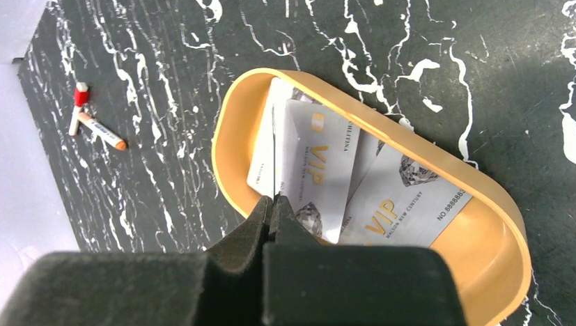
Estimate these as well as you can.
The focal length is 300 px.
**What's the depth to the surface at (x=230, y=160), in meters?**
0.227 meters

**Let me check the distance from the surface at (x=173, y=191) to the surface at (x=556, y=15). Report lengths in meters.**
0.344 meters

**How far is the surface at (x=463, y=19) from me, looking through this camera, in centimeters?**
15.0 centimeters

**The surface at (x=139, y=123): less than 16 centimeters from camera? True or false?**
false

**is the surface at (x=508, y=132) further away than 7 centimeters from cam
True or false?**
true

